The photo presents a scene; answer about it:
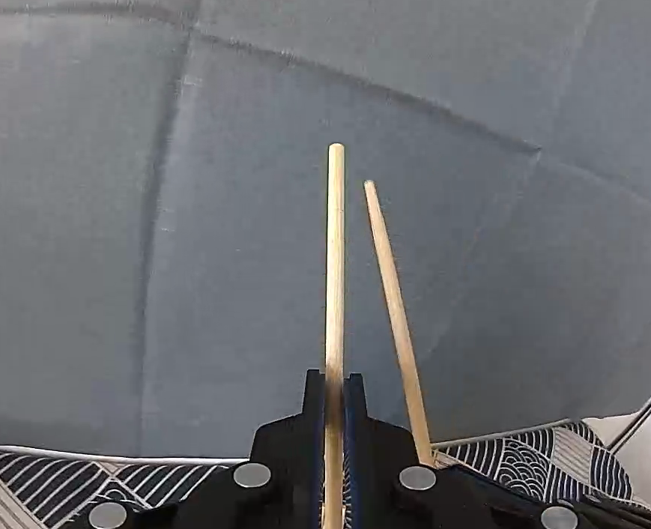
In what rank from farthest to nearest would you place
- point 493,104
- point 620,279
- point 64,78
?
point 620,279, point 493,104, point 64,78

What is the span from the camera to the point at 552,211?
11.33 inches

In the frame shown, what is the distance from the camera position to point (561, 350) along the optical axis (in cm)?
40.9

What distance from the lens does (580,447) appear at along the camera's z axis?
52.2 centimetres

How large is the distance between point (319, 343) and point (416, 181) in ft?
0.397

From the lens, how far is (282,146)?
208mm

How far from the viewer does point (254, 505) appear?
0.232 feet

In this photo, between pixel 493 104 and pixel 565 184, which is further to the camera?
pixel 565 184

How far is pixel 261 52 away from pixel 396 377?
25.2 centimetres

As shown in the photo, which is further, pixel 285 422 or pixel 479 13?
pixel 479 13

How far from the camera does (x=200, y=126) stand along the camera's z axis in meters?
0.190

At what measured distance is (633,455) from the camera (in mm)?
698

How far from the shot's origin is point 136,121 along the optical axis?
0.179 meters

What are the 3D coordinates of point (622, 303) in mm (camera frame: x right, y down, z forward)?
(303, 39, 400)

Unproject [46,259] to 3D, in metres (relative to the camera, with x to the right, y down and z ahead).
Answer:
(-0.141, -0.003, 0.203)

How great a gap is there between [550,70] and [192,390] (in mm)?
298

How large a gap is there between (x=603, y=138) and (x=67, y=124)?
0.314 metres

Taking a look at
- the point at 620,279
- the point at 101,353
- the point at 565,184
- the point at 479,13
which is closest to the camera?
the point at 479,13

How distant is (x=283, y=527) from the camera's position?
0.224 feet

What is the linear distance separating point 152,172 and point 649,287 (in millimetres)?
476

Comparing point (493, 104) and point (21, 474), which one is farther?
point (21, 474)

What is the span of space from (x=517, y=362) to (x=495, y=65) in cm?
27.9

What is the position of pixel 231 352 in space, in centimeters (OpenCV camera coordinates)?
(-5.8, 5.4, 27.8)
